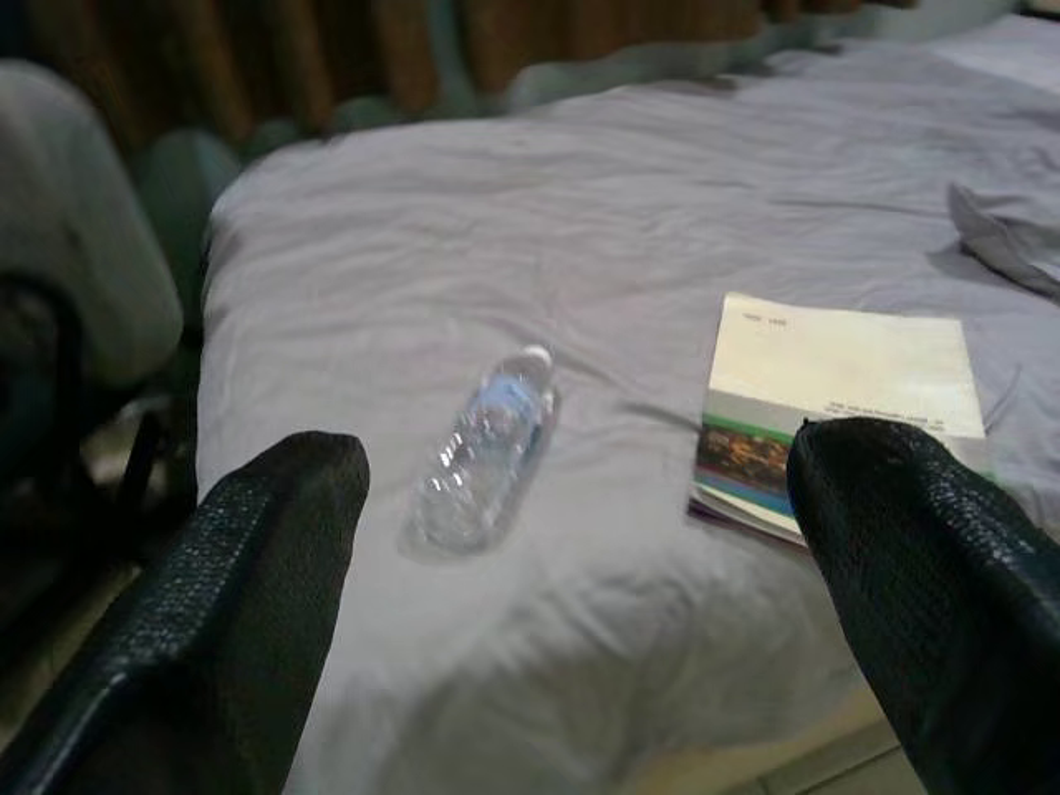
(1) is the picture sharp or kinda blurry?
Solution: it's somewhat blurry, with soft edges across most of the scene.
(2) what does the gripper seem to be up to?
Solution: reaching toward items on a bed
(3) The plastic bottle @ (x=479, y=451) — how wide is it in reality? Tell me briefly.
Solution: About 6.9 cm across.
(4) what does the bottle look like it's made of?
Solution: it looks like clear, see-through plastic.
